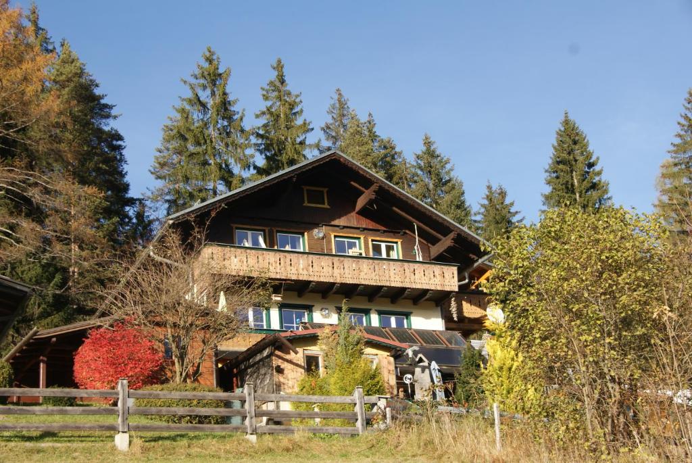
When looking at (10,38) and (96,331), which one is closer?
(96,331)

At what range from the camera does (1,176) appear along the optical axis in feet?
103

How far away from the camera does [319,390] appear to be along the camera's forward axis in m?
22.3

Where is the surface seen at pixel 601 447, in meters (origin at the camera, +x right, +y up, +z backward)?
(4.11, -3.46, -13.74)

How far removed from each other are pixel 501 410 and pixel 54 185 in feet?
66.9

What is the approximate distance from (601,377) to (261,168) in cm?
3520

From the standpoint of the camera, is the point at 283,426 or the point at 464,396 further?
the point at 464,396

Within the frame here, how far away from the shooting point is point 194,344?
25266 millimetres

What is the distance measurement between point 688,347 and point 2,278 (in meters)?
13.9

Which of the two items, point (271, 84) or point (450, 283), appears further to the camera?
point (271, 84)

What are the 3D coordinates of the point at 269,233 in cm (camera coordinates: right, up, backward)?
(-287, -8, -3231)

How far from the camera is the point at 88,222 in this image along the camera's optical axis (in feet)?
116

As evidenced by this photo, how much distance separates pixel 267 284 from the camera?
29.2 meters

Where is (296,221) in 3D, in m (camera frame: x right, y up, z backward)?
(-1.91, 0.39, -32.94)

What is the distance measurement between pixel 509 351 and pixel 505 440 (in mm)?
5001

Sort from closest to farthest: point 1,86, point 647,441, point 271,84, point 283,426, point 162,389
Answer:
point 647,441 < point 283,426 < point 162,389 < point 1,86 < point 271,84

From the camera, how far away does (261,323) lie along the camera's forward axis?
30.2 meters

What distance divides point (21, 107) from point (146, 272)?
10570mm

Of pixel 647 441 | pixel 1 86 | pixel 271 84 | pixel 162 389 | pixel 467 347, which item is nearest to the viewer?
pixel 647 441

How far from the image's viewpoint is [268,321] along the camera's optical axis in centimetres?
3031

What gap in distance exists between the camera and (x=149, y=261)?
29562mm

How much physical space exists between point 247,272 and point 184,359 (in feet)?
19.5

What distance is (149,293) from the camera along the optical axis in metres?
24.1
